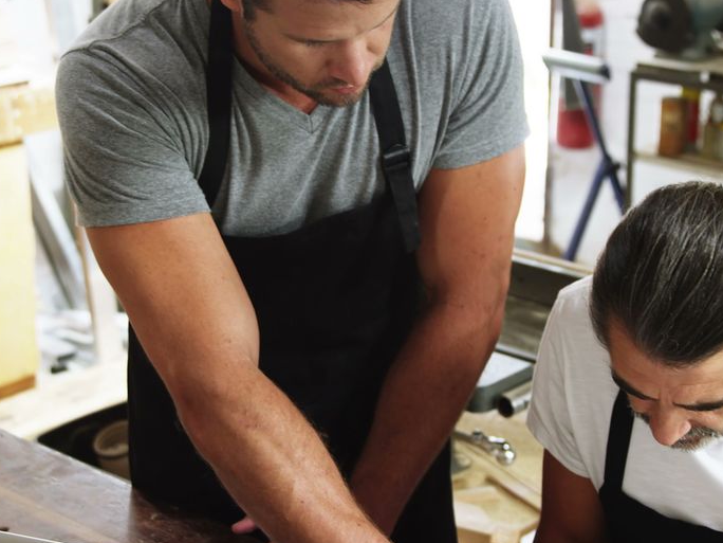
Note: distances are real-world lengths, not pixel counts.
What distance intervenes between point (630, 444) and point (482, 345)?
0.84 ft

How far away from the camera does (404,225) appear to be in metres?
1.84

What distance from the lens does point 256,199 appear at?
5.75 ft

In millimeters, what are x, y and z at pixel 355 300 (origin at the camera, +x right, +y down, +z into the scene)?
(-9, 42, 1885)

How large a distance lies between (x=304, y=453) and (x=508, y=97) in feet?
1.98

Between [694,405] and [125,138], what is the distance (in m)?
0.78

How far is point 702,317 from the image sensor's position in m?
1.48

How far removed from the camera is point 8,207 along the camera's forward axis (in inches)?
135

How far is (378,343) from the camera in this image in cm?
196

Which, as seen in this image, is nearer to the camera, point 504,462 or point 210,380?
point 210,380

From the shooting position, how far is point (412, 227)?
1.85m

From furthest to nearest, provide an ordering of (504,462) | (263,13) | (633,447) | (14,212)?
(14,212) → (504,462) → (633,447) → (263,13)

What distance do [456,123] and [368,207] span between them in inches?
6.8

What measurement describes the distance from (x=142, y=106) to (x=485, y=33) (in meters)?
0.50

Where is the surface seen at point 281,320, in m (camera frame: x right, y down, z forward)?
(-0.12, 0.07, 1.86)

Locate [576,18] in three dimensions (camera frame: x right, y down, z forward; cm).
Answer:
(81, -96, 481)

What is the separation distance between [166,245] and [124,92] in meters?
0.20

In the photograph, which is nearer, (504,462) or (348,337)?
(348,337)

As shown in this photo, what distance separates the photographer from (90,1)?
506 centimetres

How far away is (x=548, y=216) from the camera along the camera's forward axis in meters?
5.29

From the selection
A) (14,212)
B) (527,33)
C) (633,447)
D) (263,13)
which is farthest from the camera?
(527,33)

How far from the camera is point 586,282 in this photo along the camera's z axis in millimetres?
1861

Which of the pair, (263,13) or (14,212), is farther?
(14,212)
